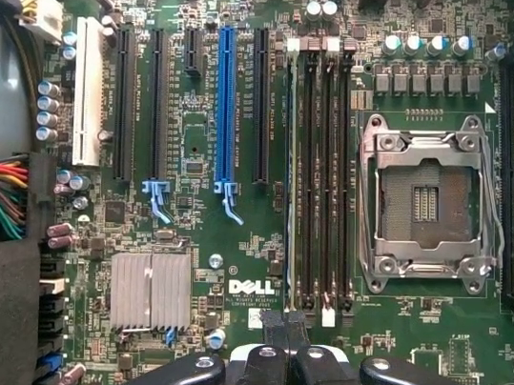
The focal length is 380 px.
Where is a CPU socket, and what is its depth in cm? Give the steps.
Position in the image: (426, 214)
Edges: (427, 277), (428, 131)
Apparent size = √((428 - 427)² + (277 - 131)²) = 146 px
Real size ≈ 8.3 cm
Distance from the camera = focal length · real size / apparent size = 380 · 8.3 / 146 = 21.6 cm
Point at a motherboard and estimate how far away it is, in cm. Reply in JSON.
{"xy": [318, 138], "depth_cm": 21.9}
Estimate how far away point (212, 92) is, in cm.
22.5
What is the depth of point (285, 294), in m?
0.214
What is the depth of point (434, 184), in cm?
21.5
